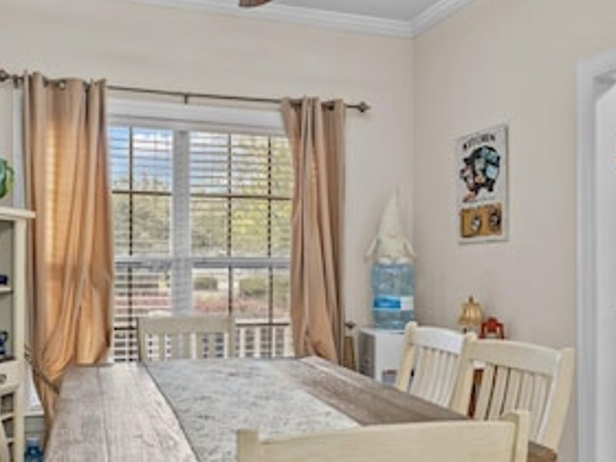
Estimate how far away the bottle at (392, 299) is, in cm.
395.1
